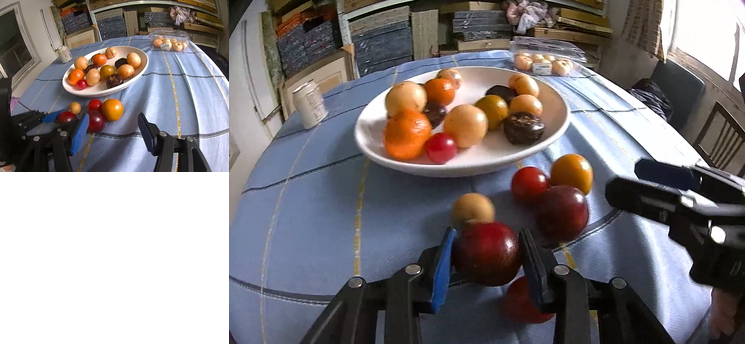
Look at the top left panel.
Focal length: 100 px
Edge to edge, how wide is the orange at pixel (113, 109), in cm?
3.8
